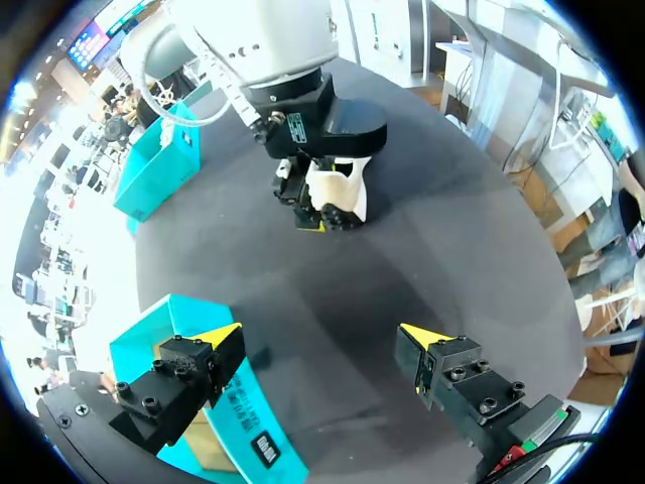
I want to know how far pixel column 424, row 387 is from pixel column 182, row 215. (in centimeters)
About 59.7 cm, straight-line.
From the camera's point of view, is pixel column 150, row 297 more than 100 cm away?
no
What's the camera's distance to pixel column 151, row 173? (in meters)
0.429 m from the camera.
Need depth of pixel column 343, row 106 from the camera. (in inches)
Maybe 6.8 in.
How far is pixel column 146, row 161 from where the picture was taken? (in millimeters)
654 mm, roughly.
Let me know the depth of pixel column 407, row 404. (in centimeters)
I'd say 24.4 cm.
